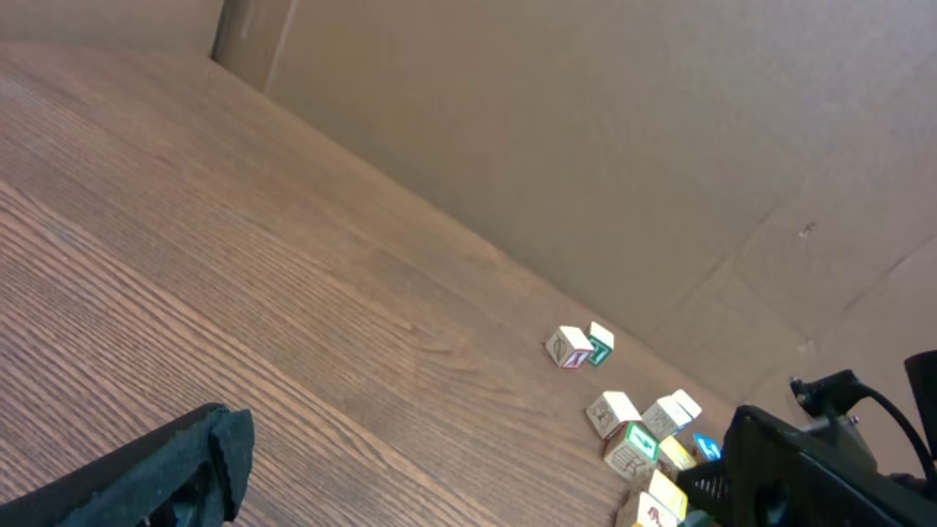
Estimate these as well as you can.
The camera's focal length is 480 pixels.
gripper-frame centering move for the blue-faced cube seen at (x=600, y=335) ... right: 139 millimetres and down: 218 millimetres
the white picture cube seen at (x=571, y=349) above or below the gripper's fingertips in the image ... above
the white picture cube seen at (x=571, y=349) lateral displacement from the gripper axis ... right: 100 millimetres
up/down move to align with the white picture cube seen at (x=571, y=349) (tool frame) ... down: 208 millimetres
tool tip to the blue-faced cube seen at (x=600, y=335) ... 435 millimetres
